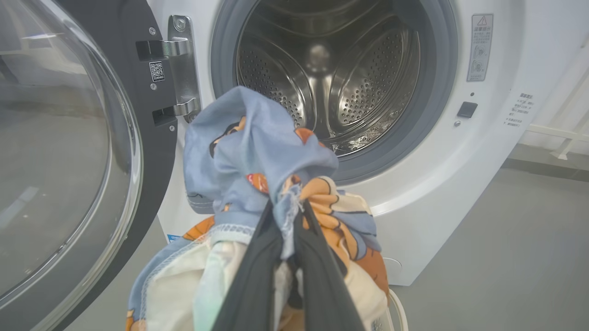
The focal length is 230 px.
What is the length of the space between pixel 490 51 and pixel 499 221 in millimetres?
816

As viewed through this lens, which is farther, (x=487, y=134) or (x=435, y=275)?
(x=435, y=275)

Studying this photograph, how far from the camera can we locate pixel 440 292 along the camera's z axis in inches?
22.21

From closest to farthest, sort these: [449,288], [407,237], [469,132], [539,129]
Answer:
[469,132], [407,237], [449,288], [539,129]

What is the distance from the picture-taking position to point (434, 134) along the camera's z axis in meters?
0.341

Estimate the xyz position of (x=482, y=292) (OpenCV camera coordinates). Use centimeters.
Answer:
(48.8, 34.3, 57.0)

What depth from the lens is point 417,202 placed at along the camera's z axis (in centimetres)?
39.4

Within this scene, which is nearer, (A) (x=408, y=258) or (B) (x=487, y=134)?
(B) (x=487, y=134)

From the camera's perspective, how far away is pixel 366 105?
2.000ft

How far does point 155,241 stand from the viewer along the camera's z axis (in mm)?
597

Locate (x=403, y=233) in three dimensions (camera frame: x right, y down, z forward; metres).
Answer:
(0.214, 0.143, 0.442)

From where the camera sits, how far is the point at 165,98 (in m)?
0.265

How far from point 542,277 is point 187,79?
1.015 meters

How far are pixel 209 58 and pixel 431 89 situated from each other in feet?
0.955

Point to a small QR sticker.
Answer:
(156, 71)

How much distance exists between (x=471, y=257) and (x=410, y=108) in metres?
0.601

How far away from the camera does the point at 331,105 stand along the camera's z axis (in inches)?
24.81

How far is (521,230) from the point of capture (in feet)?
2.552
